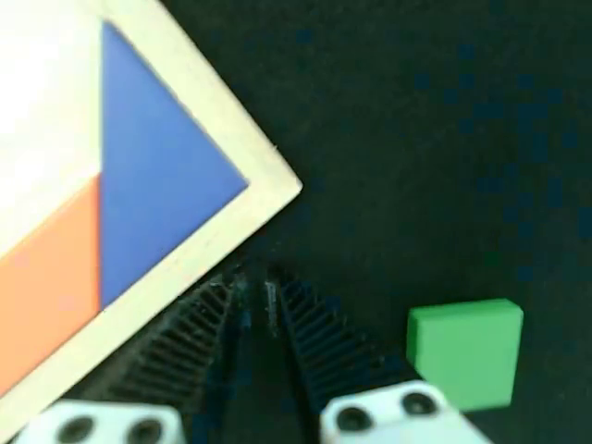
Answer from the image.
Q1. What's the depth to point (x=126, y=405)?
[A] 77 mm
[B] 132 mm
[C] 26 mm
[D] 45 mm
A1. [A] 77 mm

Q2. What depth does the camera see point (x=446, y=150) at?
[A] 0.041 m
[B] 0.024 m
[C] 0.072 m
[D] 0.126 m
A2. [D] 0.126 m

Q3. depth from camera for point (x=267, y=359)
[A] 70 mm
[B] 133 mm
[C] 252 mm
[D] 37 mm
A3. [B] 133 mm

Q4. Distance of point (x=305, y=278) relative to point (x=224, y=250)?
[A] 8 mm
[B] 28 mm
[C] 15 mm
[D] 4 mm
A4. [B] 28 mm

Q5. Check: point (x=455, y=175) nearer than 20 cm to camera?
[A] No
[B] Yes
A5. [B] Yes

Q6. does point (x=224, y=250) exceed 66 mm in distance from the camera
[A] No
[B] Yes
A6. [B] Yes

